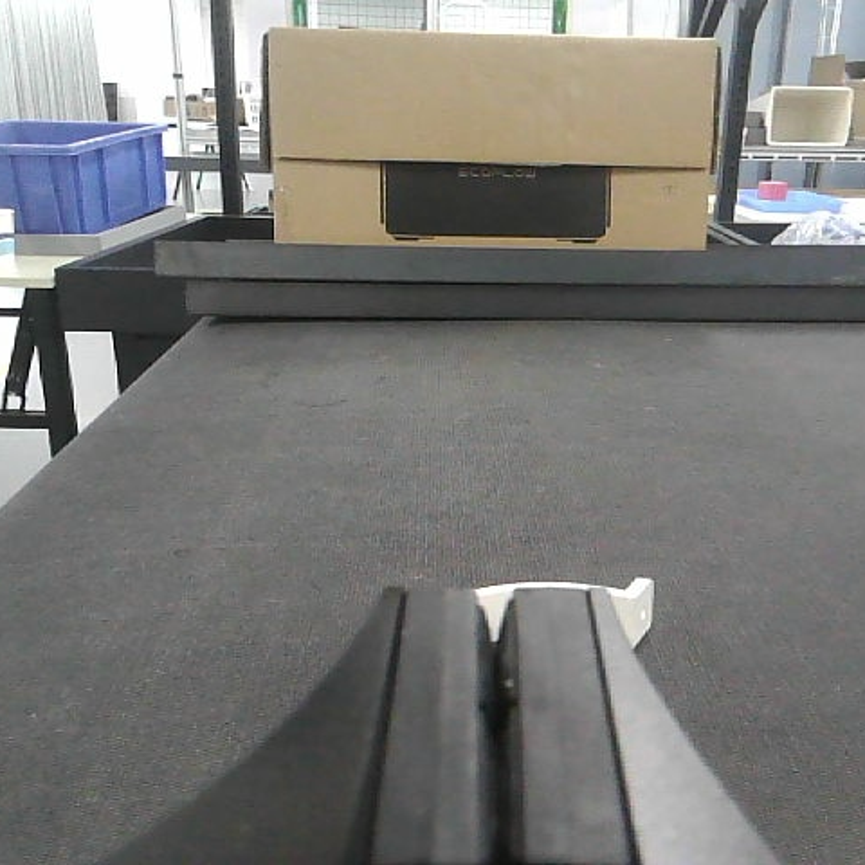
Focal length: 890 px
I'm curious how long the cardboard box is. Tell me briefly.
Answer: Around 0.457 m, longest side.
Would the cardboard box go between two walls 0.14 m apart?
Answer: No.
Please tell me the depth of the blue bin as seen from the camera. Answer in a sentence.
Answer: It's 1.388 m away.
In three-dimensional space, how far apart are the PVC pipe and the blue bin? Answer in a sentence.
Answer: They're about 1.314 m apart.
